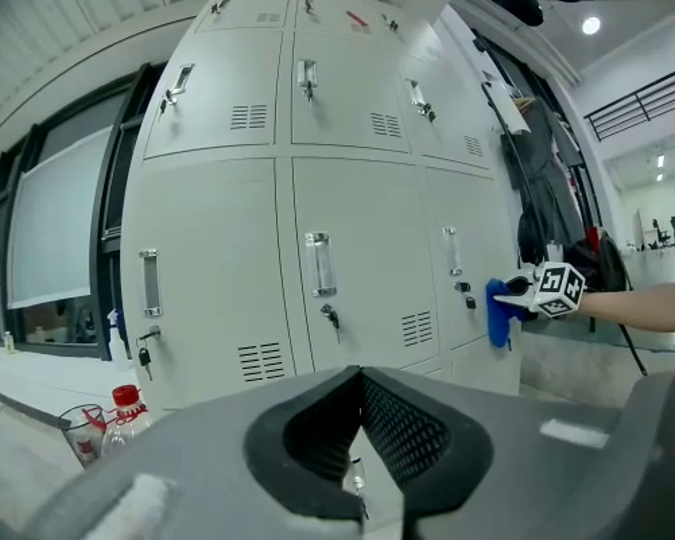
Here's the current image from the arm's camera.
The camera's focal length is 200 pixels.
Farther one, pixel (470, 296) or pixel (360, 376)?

pixel (470, 296)

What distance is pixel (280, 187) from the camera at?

330 millimetres

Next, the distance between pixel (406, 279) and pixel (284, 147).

334 millimetres

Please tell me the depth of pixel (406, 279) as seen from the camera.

370 millimetres

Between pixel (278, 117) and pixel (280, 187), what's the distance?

157 millimetres

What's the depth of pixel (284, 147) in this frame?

337 millimetres

